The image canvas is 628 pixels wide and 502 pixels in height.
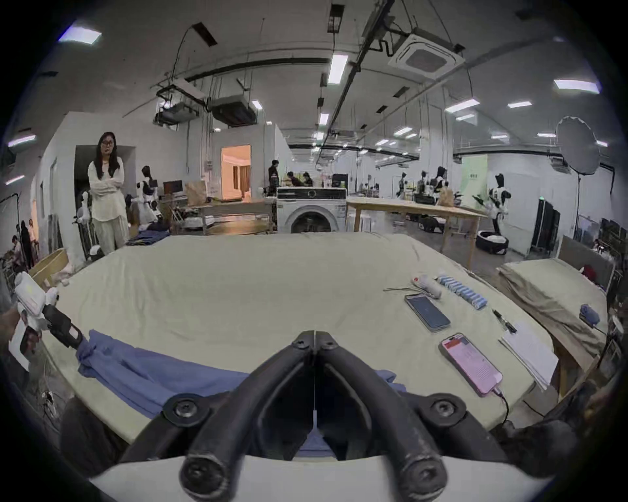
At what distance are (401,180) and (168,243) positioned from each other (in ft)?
22.600

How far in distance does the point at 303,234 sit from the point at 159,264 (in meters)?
0.800

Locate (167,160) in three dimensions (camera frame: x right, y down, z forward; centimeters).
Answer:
(-443.6, -273.8, 404.2)

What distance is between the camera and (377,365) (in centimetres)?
28.4

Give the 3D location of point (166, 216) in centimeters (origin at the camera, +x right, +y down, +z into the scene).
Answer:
(-361.2, -84.9, 360.5)

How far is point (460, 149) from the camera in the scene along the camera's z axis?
22.502 feet

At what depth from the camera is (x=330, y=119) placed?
6.389 meters

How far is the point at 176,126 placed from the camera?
4210 millimetres

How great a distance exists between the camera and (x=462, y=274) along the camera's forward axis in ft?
1.993

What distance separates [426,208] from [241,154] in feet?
22.120

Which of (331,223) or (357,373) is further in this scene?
(331,223)

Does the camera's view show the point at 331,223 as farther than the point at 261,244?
Yes

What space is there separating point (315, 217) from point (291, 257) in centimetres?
87.2

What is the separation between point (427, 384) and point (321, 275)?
0.452 meters

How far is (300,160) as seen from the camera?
24.608 ft

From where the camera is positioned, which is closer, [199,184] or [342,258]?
[342,258]

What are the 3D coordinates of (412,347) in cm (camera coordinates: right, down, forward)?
(20.2, 19.8, 31.3)

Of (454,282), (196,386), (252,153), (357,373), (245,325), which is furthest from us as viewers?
(252,153)

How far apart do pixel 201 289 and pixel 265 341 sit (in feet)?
0.984

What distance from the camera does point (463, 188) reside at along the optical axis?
3802 mm

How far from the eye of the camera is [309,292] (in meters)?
0.515

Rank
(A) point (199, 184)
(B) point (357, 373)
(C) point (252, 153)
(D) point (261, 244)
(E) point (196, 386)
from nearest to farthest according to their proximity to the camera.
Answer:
(B) point (357, 373) < (E) point (196, 386) < (D) point (261, 244) < (A) point (199, 184) < (C) point (252, 153)

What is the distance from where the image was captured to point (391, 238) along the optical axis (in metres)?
1.053
